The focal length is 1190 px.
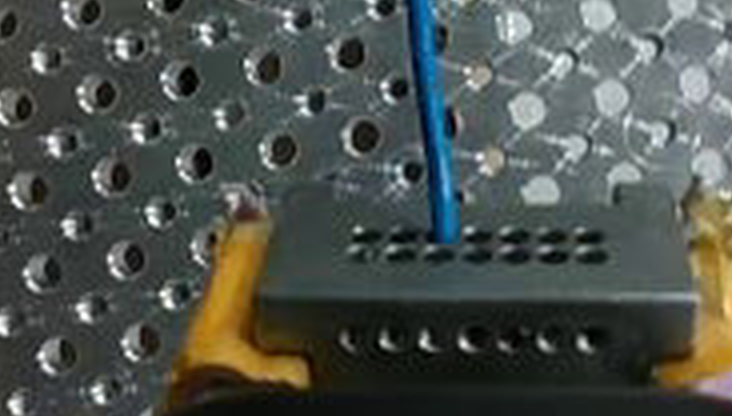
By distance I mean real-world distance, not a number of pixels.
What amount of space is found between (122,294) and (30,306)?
0.073 ft

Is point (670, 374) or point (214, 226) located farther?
point (214, 226)

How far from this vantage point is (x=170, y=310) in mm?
292

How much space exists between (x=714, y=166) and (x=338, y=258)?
17.7 cm

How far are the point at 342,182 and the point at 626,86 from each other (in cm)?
7.1

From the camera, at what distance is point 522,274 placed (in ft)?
0.379

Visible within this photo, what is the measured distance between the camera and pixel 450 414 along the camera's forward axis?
0.085 meters

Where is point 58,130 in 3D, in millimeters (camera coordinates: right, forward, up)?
(-73, 293, 19)

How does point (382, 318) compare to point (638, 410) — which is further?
point (382, 318)

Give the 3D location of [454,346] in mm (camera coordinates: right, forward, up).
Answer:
(8, 115, -13)

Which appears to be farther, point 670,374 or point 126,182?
point 126,182

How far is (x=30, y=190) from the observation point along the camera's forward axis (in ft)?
0.970

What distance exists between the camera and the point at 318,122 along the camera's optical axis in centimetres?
28.5

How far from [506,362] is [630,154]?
0.563ft

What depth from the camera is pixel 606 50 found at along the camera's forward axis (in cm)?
27.7

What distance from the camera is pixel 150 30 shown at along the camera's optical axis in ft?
0.947

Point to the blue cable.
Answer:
(414, 2)

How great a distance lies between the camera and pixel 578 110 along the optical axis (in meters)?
0.278
